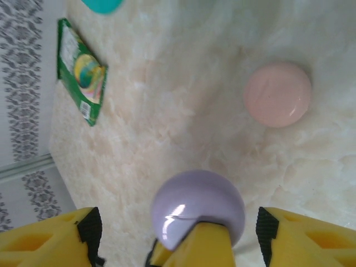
how far is the pale pink round case at (277,94) off the gripper centerline, left or right?
right: 7.1 cm
Quick check: fingertips to the pale pink round case at (277,94), along the approach axis, how far?
8.5 cm
Does the robot need to move its hand up or down, as its camera sees things, to point at the pale pink round case at (277,94)?
up
